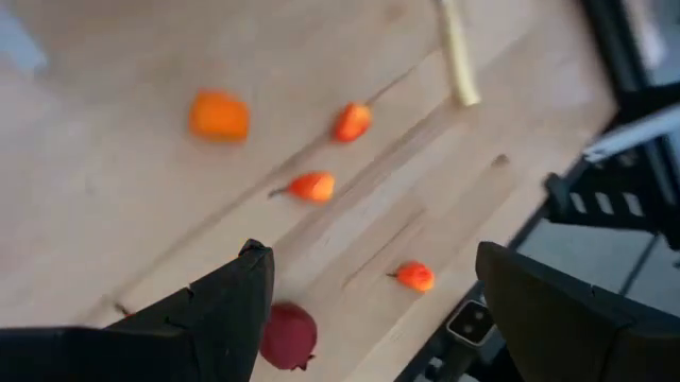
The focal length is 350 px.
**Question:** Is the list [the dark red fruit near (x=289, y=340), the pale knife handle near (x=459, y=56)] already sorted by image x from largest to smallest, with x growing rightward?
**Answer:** no

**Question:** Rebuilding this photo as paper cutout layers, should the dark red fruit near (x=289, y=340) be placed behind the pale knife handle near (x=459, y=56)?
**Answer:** no

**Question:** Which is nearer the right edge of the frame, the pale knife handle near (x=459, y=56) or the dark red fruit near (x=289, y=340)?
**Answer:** the pale knife handle

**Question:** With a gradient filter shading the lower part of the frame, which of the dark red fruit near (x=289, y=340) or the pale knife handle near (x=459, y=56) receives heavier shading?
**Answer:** the dark red fruit

